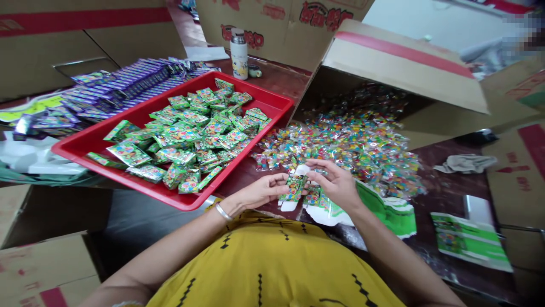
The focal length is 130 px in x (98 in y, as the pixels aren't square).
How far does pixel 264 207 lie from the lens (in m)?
0.373

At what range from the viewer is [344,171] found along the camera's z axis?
26.3 centimetres

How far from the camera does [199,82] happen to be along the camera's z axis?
0.501 meters

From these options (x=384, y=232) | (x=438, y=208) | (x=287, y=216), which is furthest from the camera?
(x=438, y=208)

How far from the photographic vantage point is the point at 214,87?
0.573 m

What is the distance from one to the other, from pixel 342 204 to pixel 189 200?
356mm

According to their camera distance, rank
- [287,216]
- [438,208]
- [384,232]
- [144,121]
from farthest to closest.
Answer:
[438,208]
[144,121]
[287,216]
[384,232]

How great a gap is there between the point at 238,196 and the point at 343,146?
392 mm

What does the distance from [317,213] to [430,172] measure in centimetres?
58.2

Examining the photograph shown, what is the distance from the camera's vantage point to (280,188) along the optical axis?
26.6 cm

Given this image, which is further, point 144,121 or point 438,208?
point 438,208

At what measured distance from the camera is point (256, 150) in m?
0.460

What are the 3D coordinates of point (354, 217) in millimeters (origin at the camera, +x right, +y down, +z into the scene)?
(152, 166, 256)

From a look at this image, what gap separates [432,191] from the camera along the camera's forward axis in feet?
1.667

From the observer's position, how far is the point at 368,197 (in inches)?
15.09

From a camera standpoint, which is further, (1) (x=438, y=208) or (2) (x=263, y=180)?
(1) (x=438, y=208)

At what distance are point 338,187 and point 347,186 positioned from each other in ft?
0.056

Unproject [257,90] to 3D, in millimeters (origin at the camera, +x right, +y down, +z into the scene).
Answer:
(-81, -364, 595)

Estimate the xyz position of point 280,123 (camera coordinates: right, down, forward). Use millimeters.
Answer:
(20, -151, 533)

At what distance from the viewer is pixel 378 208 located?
36.7 centimetres

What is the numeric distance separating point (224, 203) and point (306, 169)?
20.1 centimetres

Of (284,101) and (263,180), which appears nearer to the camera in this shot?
(263,180)

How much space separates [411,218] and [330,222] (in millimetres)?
265
